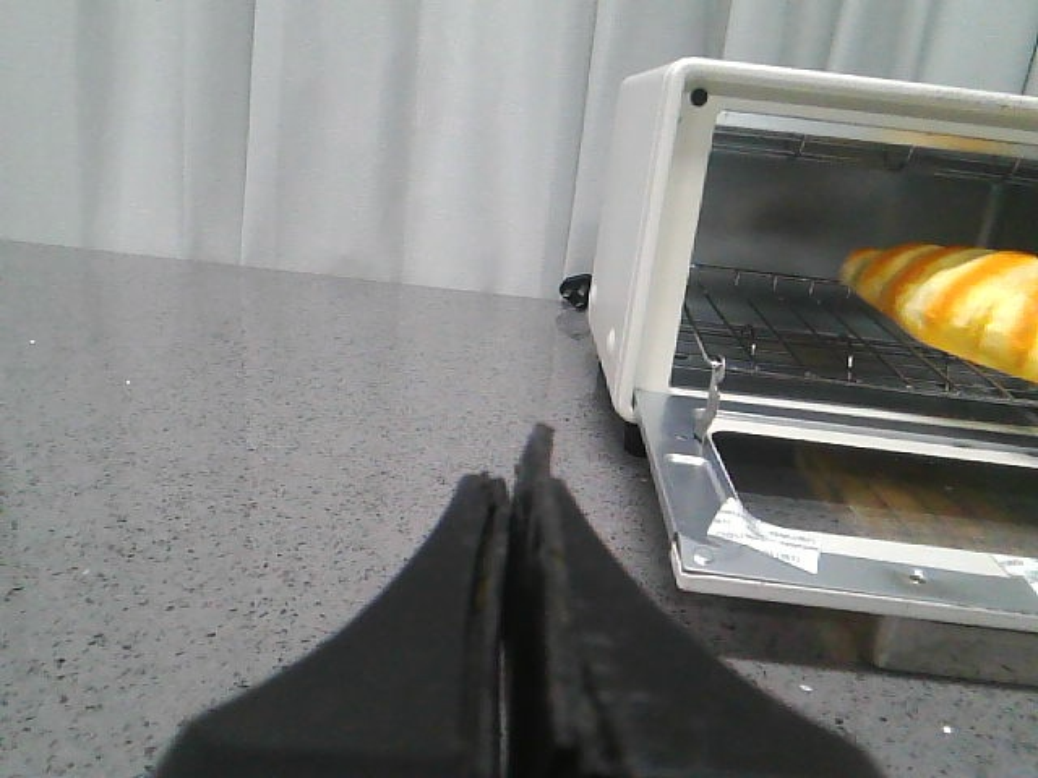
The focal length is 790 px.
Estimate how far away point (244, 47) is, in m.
0.717
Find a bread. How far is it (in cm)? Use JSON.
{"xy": [967, 300], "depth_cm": 38.9}
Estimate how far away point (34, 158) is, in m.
0.746
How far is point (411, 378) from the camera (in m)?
0.525
